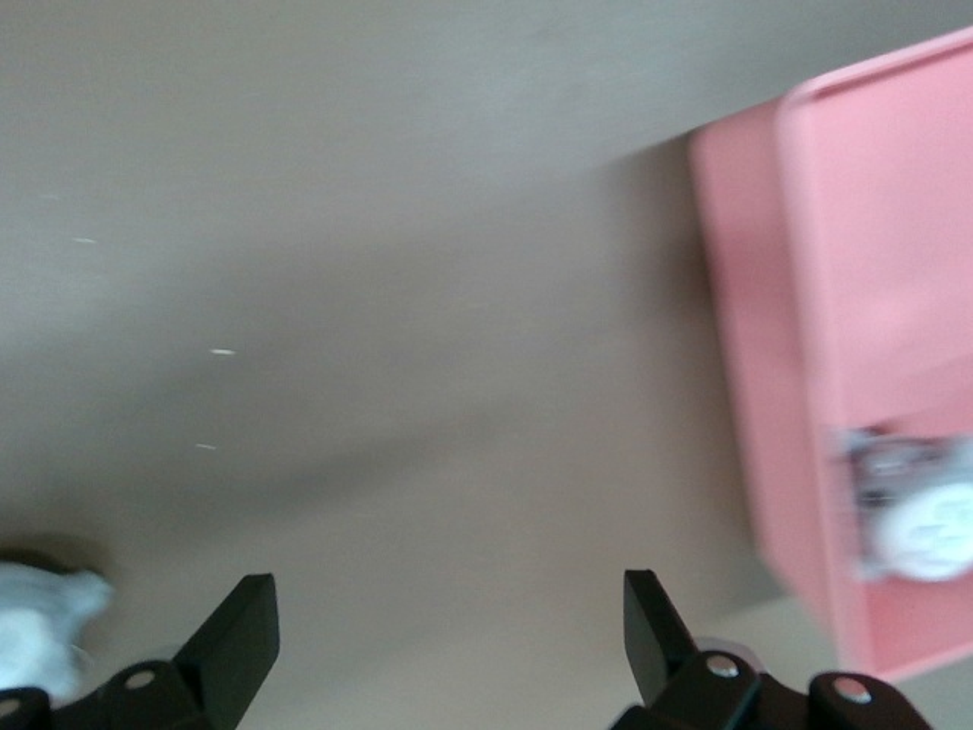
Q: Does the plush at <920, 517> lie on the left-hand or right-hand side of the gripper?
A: I'm going with right.
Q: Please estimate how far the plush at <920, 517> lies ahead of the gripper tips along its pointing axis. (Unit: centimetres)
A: 17.0 centimetres or so.
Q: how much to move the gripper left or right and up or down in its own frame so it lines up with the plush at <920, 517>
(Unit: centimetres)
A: It's 26.4 centimetres right and 4.8 centimetres down.
